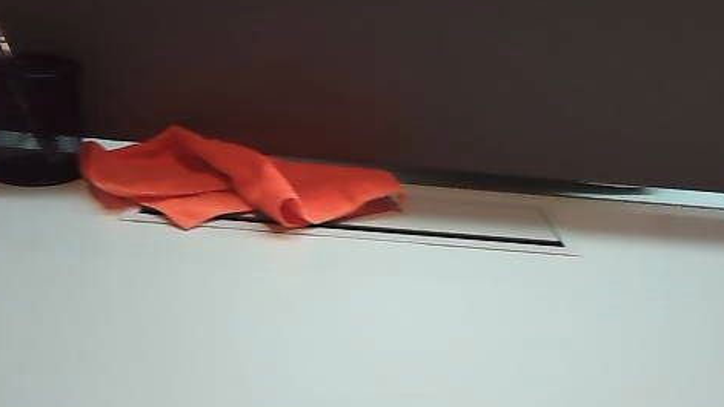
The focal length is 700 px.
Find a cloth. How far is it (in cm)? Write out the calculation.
Location: (195, 177)
Endpoints: (82, 155), (350, 214)
Span in pixels = √((350 - 82)² + (214 - 155)²) = 274 px
Real span ≈ 25.8 cm
Depth = focal length × real span / span in pixels = 700 × 25.8 / 274 = 65.9 cm
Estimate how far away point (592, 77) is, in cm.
68.5
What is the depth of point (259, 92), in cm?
68.4
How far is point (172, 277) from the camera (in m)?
0.51
